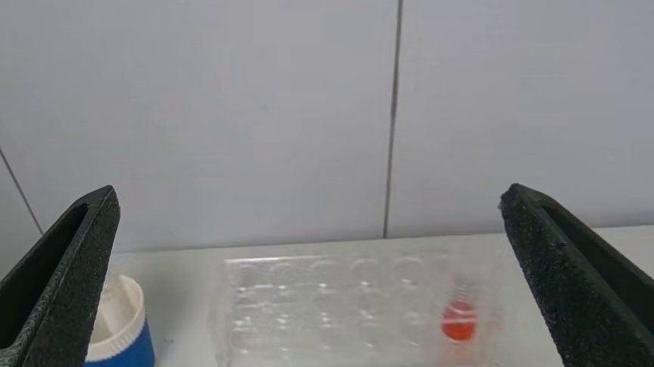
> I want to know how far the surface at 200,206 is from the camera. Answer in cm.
Estimated at 54.6 cm.
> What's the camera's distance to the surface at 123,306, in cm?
42.0 cm from the camera.
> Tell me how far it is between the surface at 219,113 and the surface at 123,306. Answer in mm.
approx 206 mm
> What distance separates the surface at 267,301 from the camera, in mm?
456 mm.
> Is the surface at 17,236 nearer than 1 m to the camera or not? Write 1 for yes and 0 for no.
1
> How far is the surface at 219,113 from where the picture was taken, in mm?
I'd say 478 mm.
